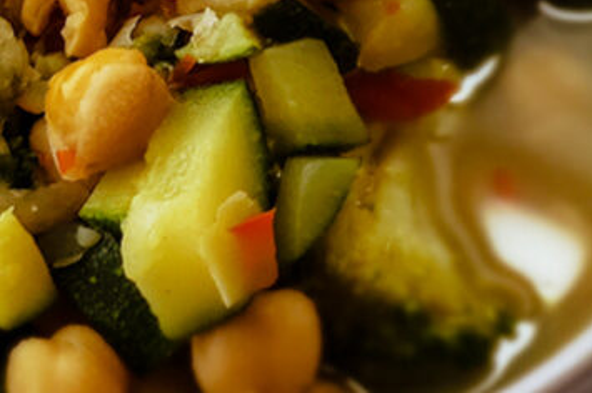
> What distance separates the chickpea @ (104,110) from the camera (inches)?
6.7 in
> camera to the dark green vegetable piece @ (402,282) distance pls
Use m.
0.189 m
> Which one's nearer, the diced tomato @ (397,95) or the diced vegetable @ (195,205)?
the diced vegetable
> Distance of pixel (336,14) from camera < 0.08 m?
no
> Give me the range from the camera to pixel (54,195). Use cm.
17.6 cm
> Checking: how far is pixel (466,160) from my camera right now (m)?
0.204 m
